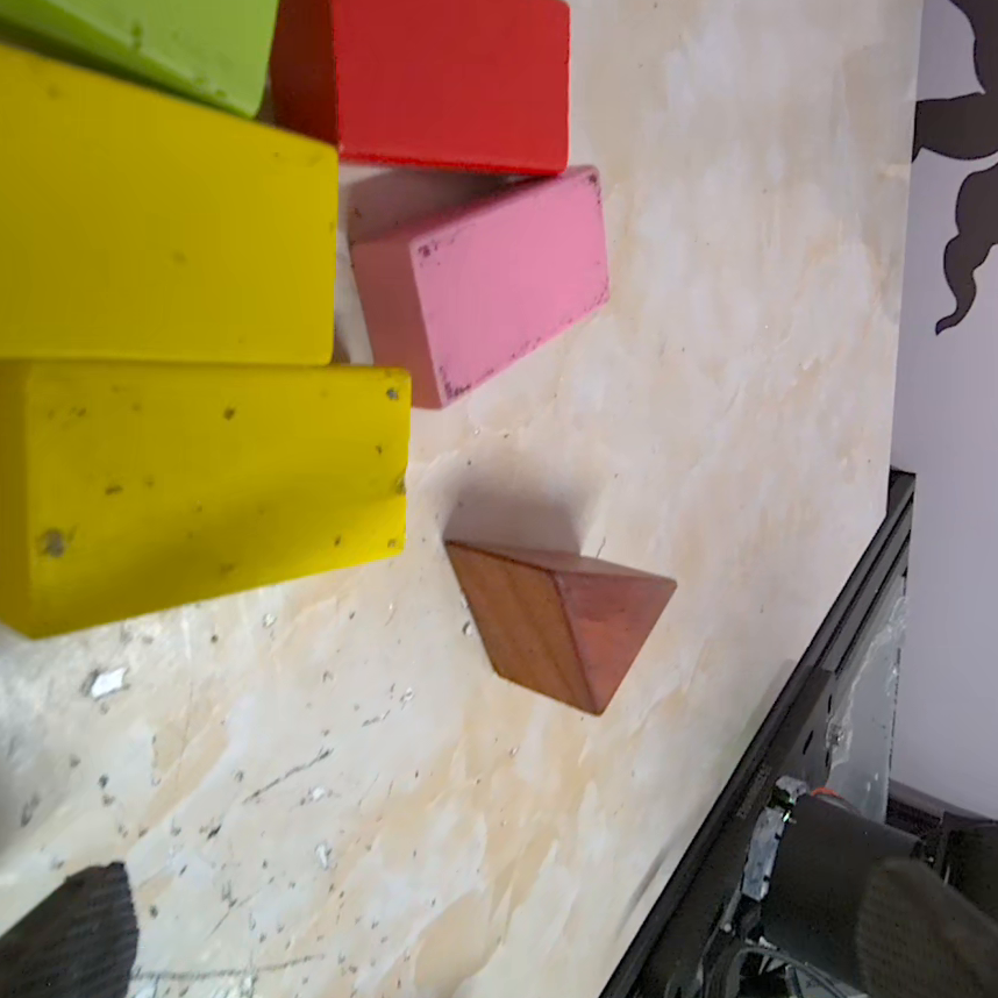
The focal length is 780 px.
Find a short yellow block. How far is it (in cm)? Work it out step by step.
Location: (199, 492)
Edges: (191, 364), (191, 603)
Size in pixels = 603 − 364 = 239 px
Real size ≈ 2.9 cm
Depth = focal length × real size ÷ size in pixels = 780 × 2.9 ÷ 239 = 9.5 cm
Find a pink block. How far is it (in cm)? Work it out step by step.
Location: (485, 284)
Edges: (465, 208), (518, 358)
Size in pixels = √((518 − 465)² + (358 − 208)²) = 159 px
Real size ≈ 2.9 cm
Depth = focal length × real size ÷ size in pixels = 780 × 2.9 ÷ 159 = 14.2 cm
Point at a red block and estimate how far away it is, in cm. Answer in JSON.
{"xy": [429, 48], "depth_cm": 12.3}
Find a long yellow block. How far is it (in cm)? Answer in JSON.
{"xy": [41, 189], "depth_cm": 8.2}
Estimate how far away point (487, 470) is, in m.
0.17
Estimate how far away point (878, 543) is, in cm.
52.1
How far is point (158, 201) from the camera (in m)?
0.09
